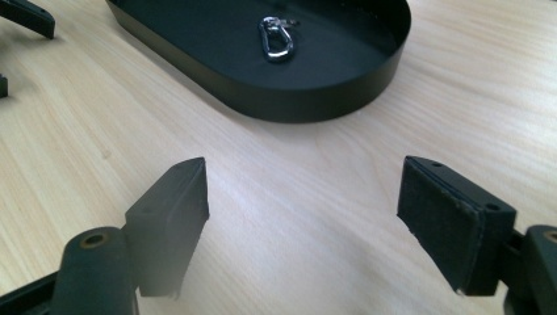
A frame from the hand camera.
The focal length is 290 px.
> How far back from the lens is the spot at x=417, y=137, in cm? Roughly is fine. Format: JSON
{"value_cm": 17}
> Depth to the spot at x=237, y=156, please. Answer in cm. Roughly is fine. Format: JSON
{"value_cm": 17}
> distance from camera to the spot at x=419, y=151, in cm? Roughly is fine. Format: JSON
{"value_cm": 16}
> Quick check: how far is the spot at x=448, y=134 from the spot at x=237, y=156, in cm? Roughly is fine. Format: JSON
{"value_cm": 13}
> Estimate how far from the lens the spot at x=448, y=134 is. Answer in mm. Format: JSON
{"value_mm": 168}
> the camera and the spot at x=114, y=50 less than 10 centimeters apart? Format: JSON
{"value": false}
